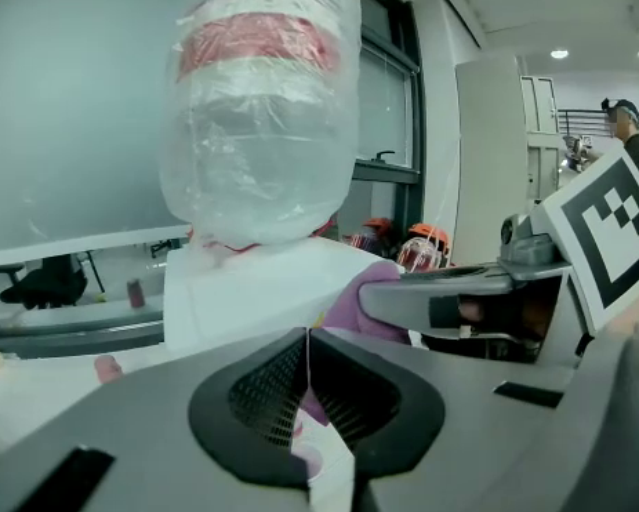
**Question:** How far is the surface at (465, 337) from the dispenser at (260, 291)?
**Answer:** 0.165 m

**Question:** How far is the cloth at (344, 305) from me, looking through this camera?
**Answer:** 0.171 m

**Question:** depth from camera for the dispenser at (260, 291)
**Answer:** 0.194 m

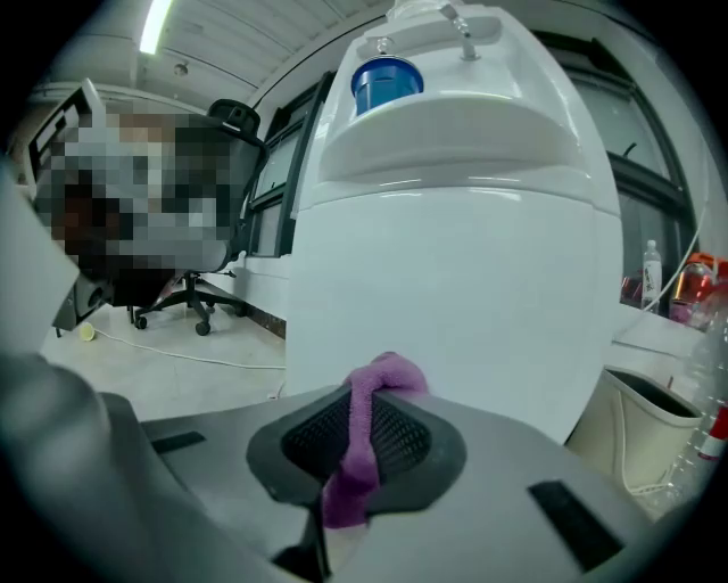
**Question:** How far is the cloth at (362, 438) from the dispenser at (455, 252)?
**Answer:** 0.128 m

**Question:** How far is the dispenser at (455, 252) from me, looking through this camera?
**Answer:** 0.097 m

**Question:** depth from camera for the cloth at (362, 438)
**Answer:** 0.087 m

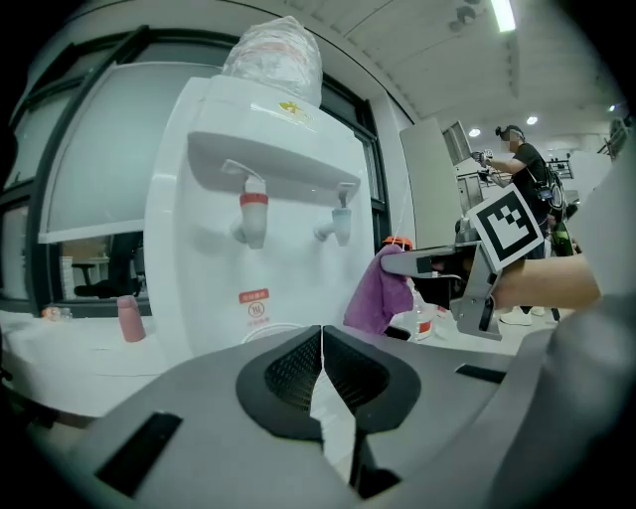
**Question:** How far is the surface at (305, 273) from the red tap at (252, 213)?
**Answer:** 0.113 m

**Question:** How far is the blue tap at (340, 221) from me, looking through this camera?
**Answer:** 0.178 m

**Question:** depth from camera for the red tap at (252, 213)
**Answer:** 0.113 m

